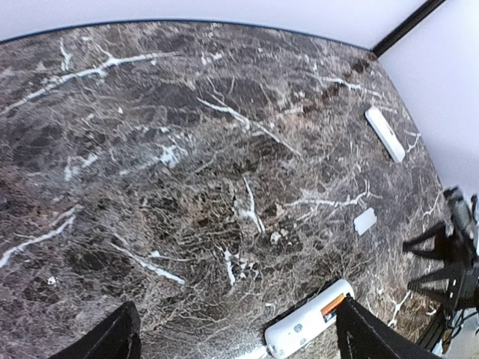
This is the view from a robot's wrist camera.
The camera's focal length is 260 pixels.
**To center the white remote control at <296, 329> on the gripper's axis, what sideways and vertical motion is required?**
6.9 cm right, 17.1 cm down

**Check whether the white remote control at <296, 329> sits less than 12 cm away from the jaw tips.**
nope

